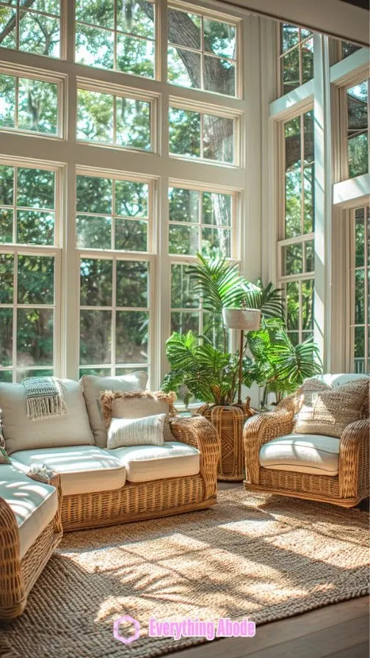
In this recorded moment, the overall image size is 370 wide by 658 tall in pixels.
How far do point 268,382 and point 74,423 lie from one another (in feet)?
6.24

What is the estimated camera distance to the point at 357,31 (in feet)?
7.70

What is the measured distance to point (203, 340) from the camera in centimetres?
554

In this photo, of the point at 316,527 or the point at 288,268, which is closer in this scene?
the point at 316,527

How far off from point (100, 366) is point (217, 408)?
1121mm

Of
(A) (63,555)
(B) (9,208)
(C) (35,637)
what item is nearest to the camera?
(C) (35,637)

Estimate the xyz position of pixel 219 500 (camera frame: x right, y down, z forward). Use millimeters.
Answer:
(258, 1293, 4418)

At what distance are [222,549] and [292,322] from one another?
2.92 metres

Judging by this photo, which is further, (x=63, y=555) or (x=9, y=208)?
(x=9, y=208)

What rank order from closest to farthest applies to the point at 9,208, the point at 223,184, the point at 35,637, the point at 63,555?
the point at 35,637, the point at 63,555, the point at 9,208, the point at 223,184

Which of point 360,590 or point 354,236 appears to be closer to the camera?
point 360,590

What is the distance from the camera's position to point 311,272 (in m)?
5.59

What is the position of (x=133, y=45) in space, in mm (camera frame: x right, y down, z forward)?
(-477, -2653, 5477)

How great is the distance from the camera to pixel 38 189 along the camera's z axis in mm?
5074

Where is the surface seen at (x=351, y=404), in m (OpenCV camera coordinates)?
(1.22, 0.55, 4.28)

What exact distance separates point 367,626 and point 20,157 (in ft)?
13.8

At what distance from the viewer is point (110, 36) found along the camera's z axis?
536cm

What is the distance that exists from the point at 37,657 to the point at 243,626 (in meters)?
0.86

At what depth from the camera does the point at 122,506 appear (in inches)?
151

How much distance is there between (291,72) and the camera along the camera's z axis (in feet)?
19.5

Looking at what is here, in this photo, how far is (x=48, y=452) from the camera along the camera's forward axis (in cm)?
395

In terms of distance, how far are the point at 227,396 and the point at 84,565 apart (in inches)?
93.6

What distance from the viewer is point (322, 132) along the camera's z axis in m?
5.32
